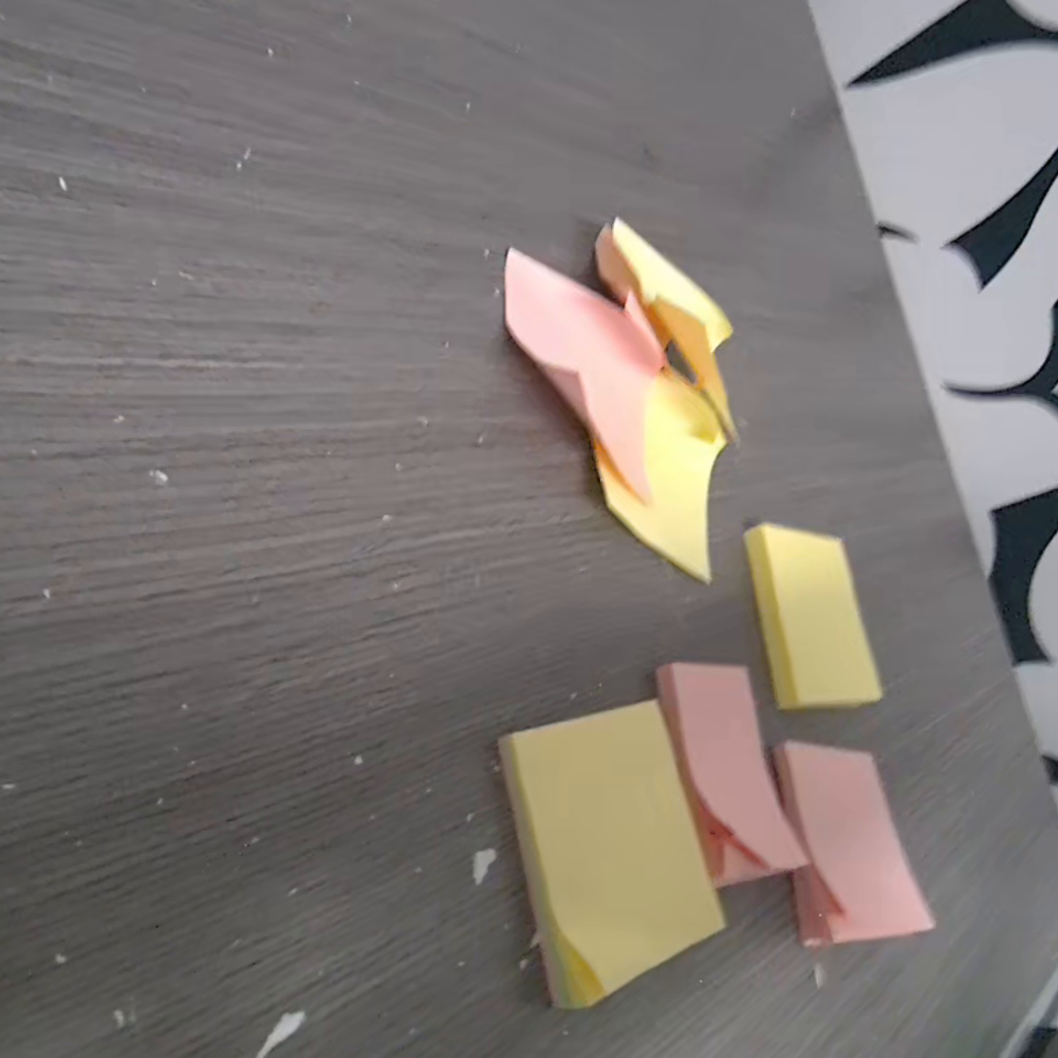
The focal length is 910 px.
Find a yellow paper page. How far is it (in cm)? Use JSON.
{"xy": [805, 579], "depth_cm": 41.6}
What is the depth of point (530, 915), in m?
0.268
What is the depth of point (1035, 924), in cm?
53.4
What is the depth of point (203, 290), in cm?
23.9
